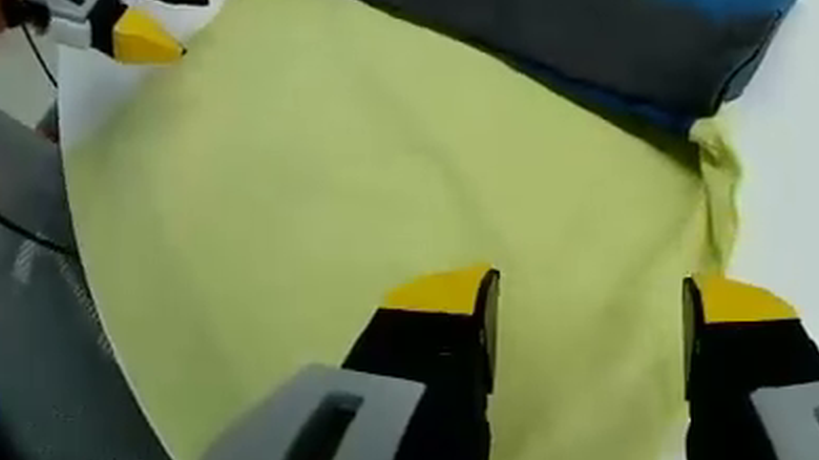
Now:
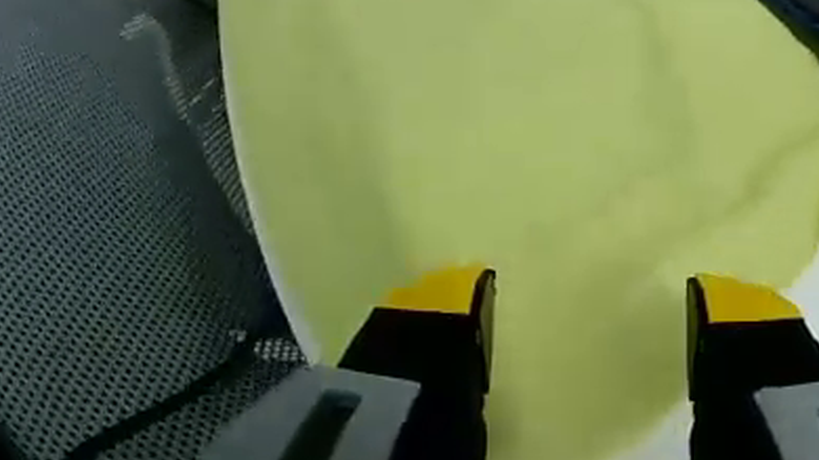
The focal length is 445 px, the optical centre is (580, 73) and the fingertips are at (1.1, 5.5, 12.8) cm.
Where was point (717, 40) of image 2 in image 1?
[527, 169]
